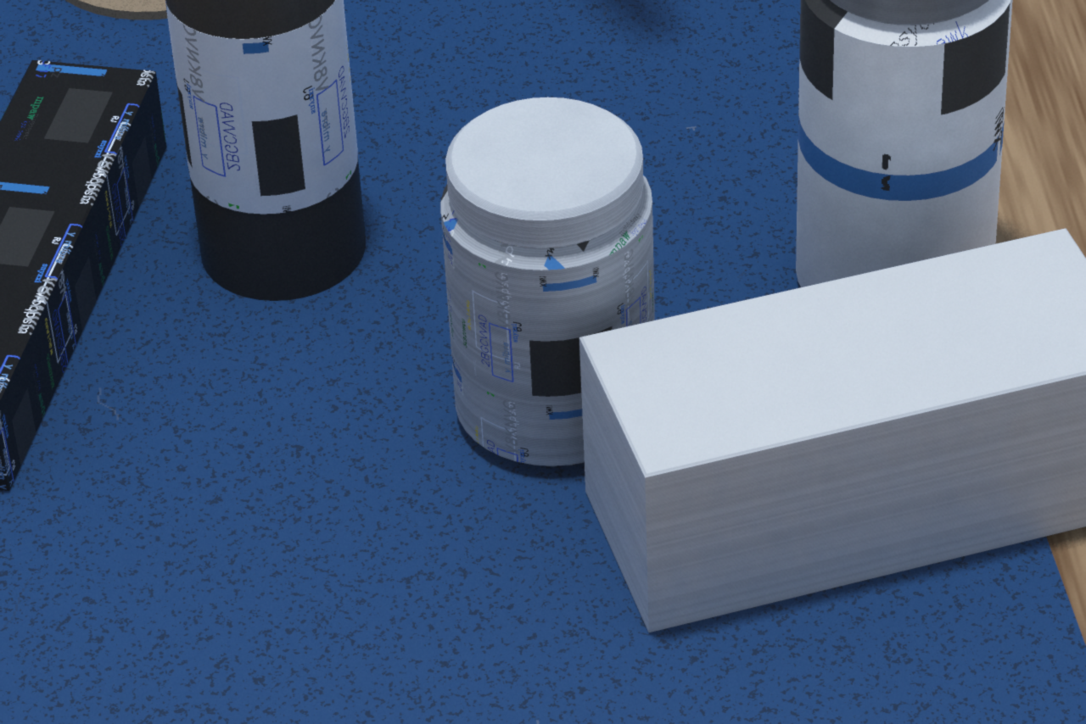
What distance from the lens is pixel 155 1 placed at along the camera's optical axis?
131.2 cm

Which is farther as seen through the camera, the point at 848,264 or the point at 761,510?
the point at 848,264

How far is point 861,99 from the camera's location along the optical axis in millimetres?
1082

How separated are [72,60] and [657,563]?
38.6 cm

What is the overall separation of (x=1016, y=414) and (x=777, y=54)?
0.933 feet

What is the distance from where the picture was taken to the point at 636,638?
1.048 meters

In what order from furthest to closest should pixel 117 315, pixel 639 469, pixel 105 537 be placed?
pixel 117 315
pixel 105 537
pixel 639 469

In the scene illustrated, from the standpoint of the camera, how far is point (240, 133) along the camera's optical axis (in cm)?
112.9

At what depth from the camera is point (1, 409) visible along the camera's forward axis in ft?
3.583

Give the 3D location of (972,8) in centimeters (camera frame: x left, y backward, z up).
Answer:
(-13.8, -106.4, 11.4)

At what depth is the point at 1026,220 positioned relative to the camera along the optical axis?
47.17 inches

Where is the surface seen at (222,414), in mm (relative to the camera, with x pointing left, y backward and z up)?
(110, -1135, -18)

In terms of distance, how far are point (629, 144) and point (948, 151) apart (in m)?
0.112

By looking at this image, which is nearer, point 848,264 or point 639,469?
point 639,469

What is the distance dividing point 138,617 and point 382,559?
0.081 meters

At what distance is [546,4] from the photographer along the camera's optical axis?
1.308 m

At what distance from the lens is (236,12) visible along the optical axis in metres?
1.095
